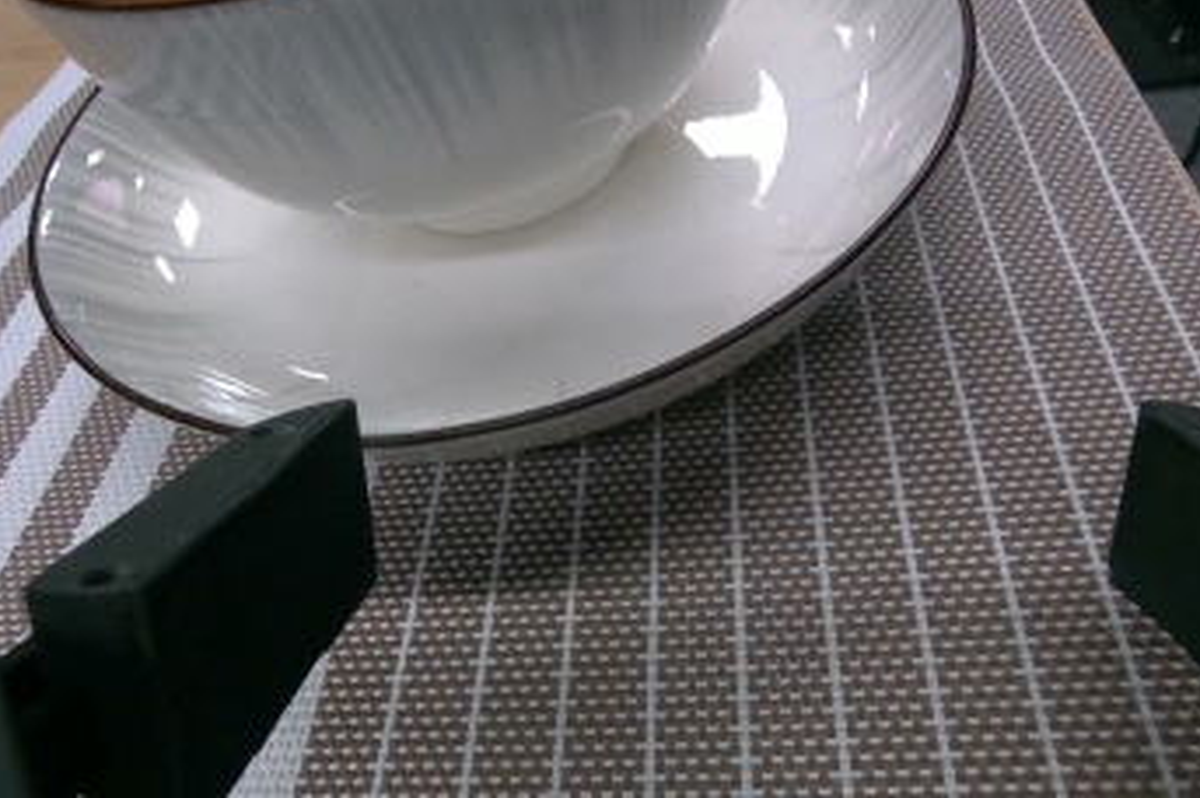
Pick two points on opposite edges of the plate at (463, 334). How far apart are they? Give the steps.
Actual size ≈ 14.5 cm
Edge pixels: (54, 321), (948, 139)
Apparent size = sqrt((948 - 54)^2 + (321 - 139)^2) = 912 px
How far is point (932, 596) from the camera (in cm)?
10.9
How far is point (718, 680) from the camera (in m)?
0.11
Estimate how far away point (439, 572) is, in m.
0.12
